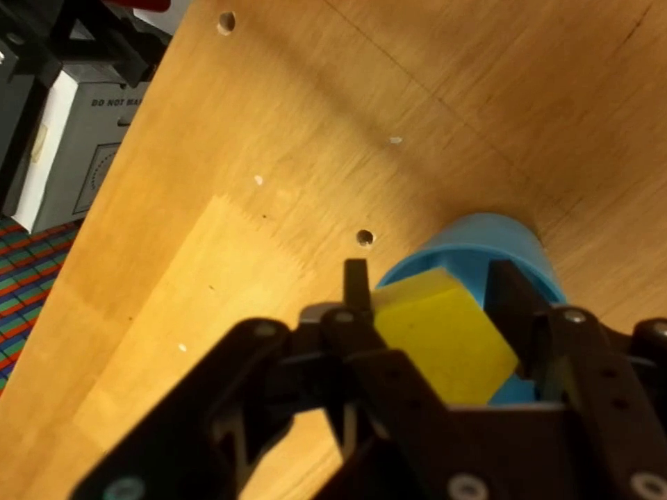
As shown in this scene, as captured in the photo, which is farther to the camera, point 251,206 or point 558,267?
point 251,206

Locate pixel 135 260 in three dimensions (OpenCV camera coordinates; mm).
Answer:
(-132, 7, 342)

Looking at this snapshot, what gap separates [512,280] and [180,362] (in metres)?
0.268

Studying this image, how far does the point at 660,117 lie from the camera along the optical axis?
21.0cm

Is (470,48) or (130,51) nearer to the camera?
(470,48)

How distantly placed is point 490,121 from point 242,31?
134 mm

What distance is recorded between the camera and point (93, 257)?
356 millimetres

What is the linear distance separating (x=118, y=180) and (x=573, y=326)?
28.9cm

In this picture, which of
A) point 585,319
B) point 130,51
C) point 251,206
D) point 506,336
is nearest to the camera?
point 585,319

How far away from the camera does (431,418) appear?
0.272ft

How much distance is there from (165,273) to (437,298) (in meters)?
0.239

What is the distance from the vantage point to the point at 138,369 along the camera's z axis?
1.230 ft

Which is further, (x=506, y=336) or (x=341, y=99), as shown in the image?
(x=341, y=99)

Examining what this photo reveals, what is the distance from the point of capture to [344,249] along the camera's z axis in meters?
0.282

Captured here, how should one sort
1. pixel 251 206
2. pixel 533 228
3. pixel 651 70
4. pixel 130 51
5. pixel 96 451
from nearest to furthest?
pixel 651 70
pixel 533 228
pixel 251 206
pixel 130 51
pixel 96 451

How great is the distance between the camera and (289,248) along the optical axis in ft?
0.968

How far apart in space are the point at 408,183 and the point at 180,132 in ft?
0.449

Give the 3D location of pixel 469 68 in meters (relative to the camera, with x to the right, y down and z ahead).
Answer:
(0.062, -0.083, 0.231)

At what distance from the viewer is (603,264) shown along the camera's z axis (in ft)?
0.773

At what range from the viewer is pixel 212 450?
0.085 metres

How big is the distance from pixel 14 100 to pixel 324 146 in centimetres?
25.1

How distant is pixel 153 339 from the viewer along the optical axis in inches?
14.12

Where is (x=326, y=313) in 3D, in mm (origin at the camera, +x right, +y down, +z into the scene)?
(-2, 16, 127)
